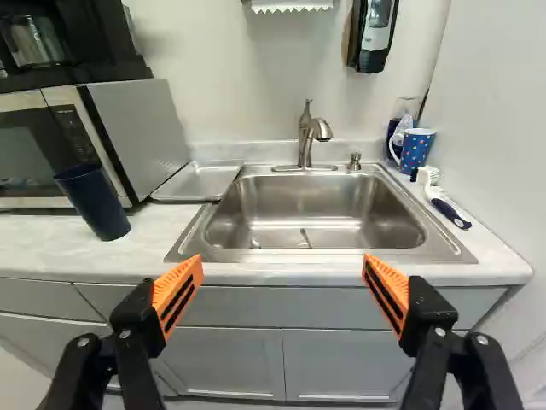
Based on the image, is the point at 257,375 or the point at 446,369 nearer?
the point at 446,369

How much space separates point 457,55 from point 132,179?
94.9cm

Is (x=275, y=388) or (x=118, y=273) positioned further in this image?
(x=275, y=388)

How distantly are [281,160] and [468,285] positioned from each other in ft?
2.305

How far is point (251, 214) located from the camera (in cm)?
82.6

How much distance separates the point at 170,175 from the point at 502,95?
2.999 ft

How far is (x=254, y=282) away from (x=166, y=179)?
519mm

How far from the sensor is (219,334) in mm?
520

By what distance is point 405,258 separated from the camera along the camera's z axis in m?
0.402

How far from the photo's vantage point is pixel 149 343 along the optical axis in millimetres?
112

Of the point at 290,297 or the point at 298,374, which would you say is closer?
the point at 290,297

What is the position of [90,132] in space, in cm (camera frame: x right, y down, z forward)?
(-42.2, -17.9, 44.0)

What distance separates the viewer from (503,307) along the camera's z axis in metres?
0.411

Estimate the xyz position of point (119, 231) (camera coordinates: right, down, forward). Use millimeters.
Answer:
(-387, 43, 483)

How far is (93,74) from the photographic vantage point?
1.481ft

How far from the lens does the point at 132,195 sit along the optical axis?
546 millimetres

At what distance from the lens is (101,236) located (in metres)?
0.473

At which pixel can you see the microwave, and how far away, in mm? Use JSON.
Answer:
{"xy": [141, 127], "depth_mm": 572}
